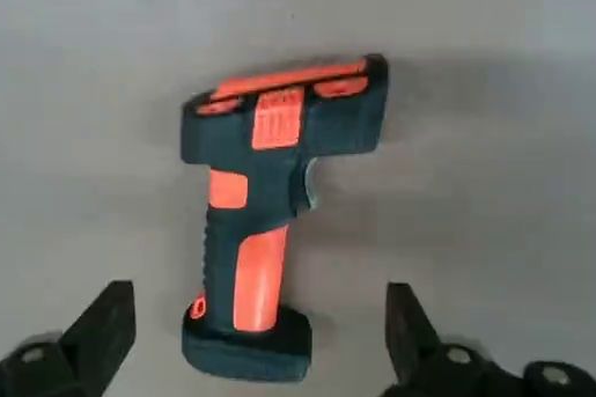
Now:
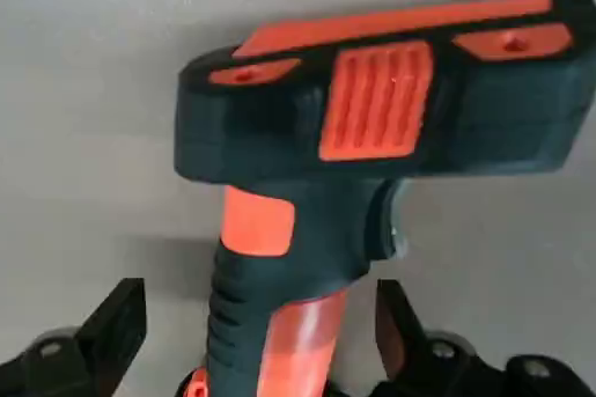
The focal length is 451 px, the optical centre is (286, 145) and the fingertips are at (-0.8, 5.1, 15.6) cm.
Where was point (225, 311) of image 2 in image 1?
[212, 244]
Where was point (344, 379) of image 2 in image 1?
[292, 299]
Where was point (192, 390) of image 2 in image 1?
[196, 305]
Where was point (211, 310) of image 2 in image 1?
[205, 249]
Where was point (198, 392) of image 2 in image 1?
[199, 305]
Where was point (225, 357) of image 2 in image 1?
[213, 274]
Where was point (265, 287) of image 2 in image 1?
[234, 226]
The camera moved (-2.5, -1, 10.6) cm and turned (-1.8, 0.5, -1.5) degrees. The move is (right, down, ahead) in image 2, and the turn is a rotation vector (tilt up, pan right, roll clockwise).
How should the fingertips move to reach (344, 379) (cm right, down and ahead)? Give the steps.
Same point in image 1: (292, 299)
Lens distortion: small
Without the rotation = (292, 299) rotated by (1.8, -0.5, 1.5) degrees = (284, 283)
Parallax in y = 283 - 379 = -96 px
Pixels from centre = 283 - 145 = 138 px
Depth = (focal length * move down - pixels from centre * move ahead) / parallax = (451 * (-1) - 138 * 10.6) / (-96) = (-451 - 1462.8) / (-96) = -1913.8 / (-96) = 19.9 cm
Right of the camera = (x - centre x) * depth / focal length = (344 - 286) * 19.9 / 451 = 2.6 cm
Down from the camera = (y - centre y) * depth / focal length = (379 - 145) * 19.9 / 451 = 10.3 cm
From the fingertips = (right, down, depth) - fingertips = (2.6, 10.3, 19.9) - (-0.8, 5.1, 15.6) = (3.4, 5.2, 4.3) cm
Would the fingertips close on that exact spot? no
